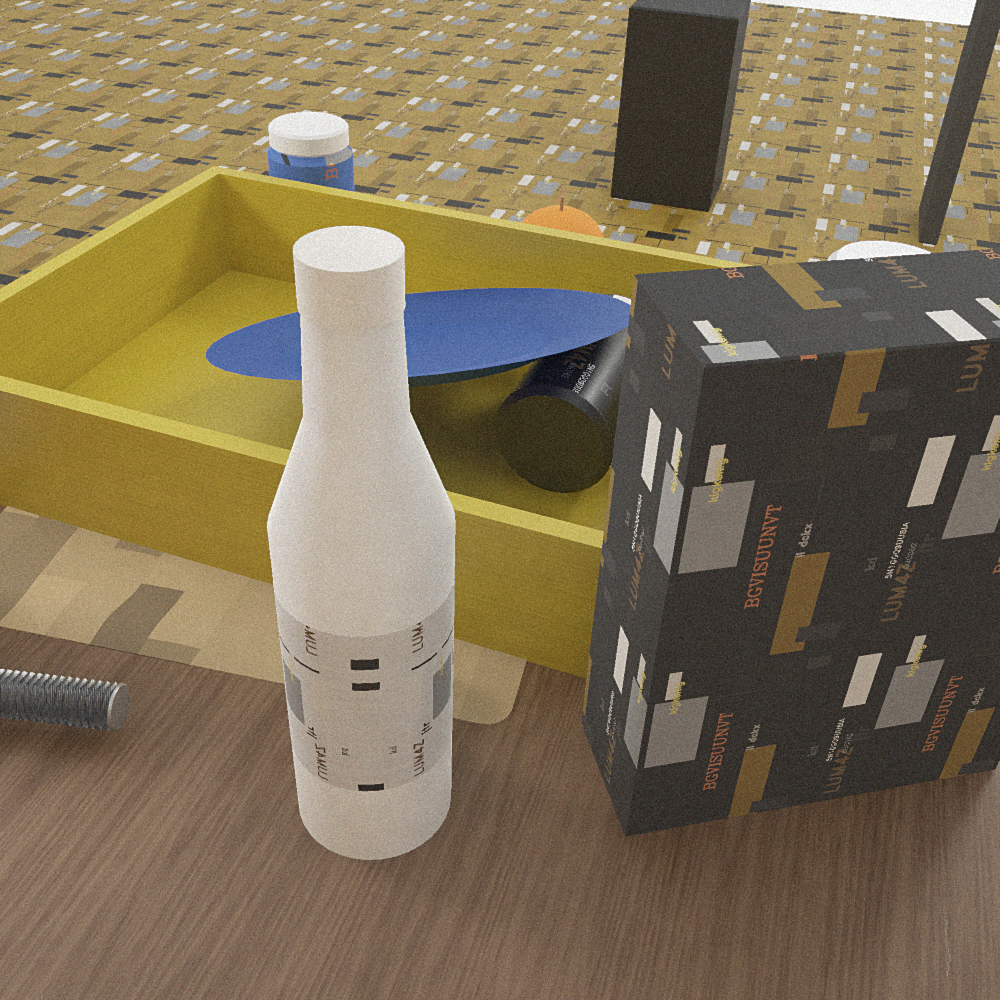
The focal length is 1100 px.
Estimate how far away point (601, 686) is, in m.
0.433
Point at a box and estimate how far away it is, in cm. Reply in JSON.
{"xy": [800, 538], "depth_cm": 34.9}
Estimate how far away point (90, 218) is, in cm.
255.3
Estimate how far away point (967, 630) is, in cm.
39.7
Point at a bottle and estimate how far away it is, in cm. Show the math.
Pixel: (363, 564)
Opposite edges: (269, 543), (454, 543)
Size in the image = 454 − 269 = 185 px
True size ≈ 5.7 cm
Distance from the camera = focal length × true size / size in the image = 1100 × 5.7 / 185 = 33.9 cm
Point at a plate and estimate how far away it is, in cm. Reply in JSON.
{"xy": [447, 333], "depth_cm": 64.0}
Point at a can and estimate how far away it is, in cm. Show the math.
Pixel: (565, 415)
Opposite edges: (547, 489), (564, 351)
Size in the image = √((564 − 547)² + (489 − 351)²) = 139 px
True size ≈ 7.4 cm
Distance from the camera = focal length × true size / size in the image = 1100 × 7.4 / 139 = 58.6 cm
